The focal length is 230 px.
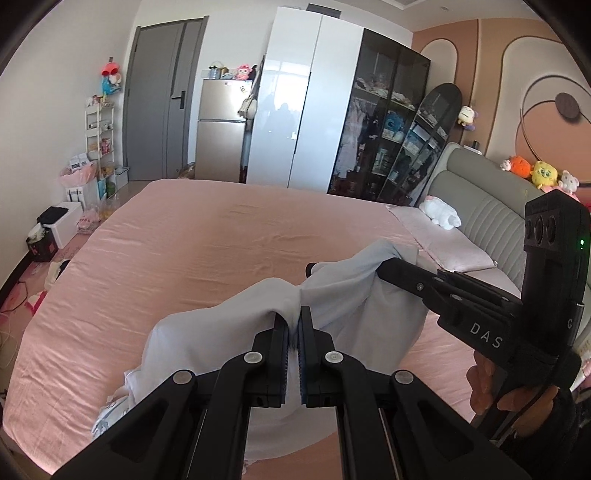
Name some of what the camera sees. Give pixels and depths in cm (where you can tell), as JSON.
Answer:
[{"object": "pink bed", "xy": [184, 258], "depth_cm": 62.9}, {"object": "pink pillow", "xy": [443, 236], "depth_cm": 106.9}, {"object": "wardrobe", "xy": [306, 99], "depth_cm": 162.4}, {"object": "pale blue-white garment", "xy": [343, 292]}, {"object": "fridge", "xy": [221, 129], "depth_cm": 172.4}, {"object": "grey headboard", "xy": [492, 207]}]

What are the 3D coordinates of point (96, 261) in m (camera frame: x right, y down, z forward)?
(-0.619, 0.055, 0.510)

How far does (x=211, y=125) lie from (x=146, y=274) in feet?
5.291

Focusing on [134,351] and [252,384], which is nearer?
[252,384]

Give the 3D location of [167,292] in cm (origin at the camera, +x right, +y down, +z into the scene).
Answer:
(-32.8, 13.1, 50.6)

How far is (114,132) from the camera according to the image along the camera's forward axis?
65.32 inches

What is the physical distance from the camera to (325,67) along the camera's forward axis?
4.853 feet

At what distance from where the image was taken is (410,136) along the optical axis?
6.167 feet

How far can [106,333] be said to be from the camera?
0.346m

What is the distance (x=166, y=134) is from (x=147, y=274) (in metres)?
2.138

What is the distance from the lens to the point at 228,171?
76.64 inches

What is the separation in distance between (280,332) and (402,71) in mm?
2428

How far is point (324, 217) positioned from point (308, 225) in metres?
0.134

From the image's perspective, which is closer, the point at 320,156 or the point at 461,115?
the point at 461,115

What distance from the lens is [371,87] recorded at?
1658mm

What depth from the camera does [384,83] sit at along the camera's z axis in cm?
162.9

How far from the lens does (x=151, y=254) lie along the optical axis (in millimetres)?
609

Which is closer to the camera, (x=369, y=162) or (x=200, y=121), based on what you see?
(x=200, y=121)
